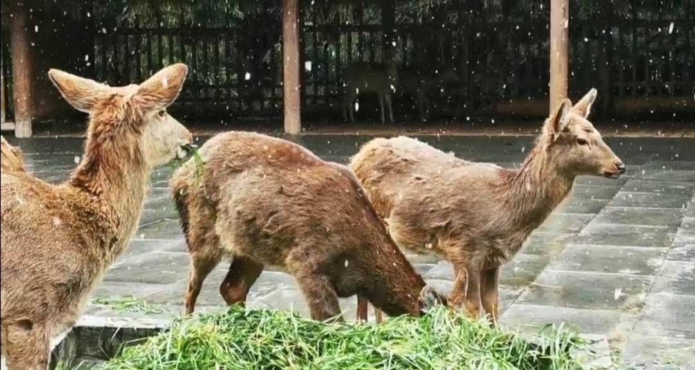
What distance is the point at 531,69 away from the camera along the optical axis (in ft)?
78.2

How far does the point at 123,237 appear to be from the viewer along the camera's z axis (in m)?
4.21

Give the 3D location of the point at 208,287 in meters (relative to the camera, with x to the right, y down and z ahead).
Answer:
(-0.98, 0.72, 7.28)

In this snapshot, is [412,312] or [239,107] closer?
[412,312]

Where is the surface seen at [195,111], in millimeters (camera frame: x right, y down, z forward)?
(-3593, -1739, 24453)

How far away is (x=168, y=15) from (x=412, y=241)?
1910 cm

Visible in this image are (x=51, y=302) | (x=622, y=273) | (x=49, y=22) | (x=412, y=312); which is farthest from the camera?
(x=49, y=22)

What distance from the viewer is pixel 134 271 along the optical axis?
7762 millimetres

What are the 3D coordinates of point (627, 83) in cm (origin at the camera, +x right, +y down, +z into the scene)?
(629, -228, 2314)

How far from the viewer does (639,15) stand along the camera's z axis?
23.9 meters

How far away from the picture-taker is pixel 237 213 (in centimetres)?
532

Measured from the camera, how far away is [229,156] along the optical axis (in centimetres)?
554

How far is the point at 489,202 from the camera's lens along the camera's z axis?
5996 mm

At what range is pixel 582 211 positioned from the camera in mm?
10602

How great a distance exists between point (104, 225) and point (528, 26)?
67.0ft

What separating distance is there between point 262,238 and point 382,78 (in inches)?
723

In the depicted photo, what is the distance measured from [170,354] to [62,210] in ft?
2.50

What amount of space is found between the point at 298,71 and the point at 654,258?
41.9 ft

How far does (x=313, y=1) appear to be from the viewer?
77.2ft

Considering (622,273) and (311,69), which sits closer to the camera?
(622,273)

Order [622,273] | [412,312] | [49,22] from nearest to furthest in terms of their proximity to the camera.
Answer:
[412,312], [622,273], [49,22]

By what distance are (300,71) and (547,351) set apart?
17.0 m
